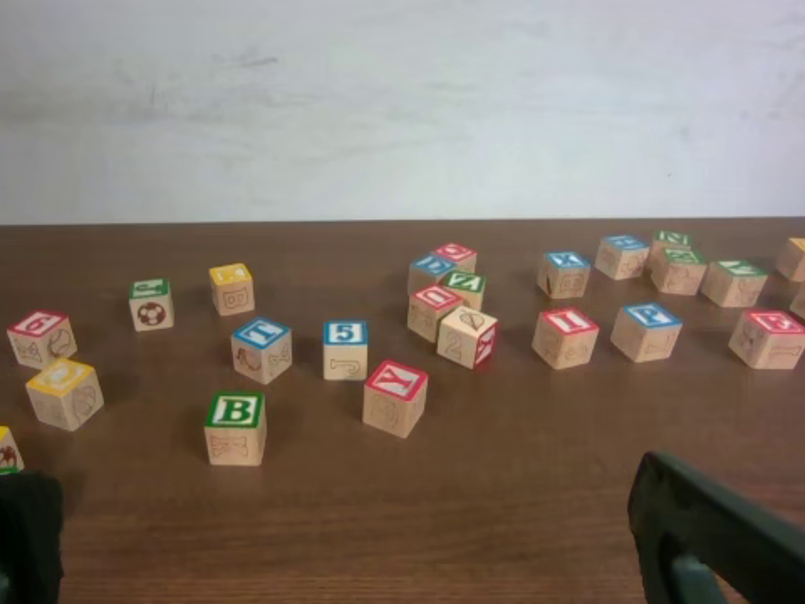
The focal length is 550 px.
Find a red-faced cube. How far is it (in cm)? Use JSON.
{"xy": [770, 338], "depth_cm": 37.4}
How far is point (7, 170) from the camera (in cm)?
58.4
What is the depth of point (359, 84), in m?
0.546
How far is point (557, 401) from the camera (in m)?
0.361
